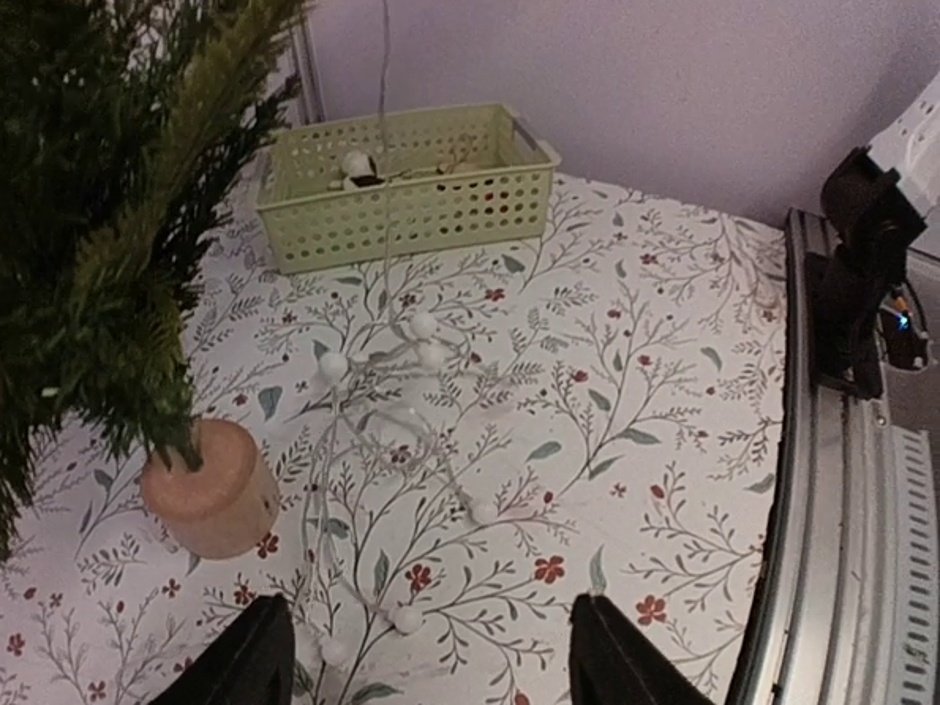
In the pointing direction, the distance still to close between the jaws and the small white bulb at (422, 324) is 34.5 cm.
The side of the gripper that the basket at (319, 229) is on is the left.
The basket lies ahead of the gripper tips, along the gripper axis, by 42.0 cm.
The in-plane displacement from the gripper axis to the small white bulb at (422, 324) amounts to 0.7 cm to the left and 8.4 cm down.
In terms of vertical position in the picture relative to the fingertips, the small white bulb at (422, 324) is further up.
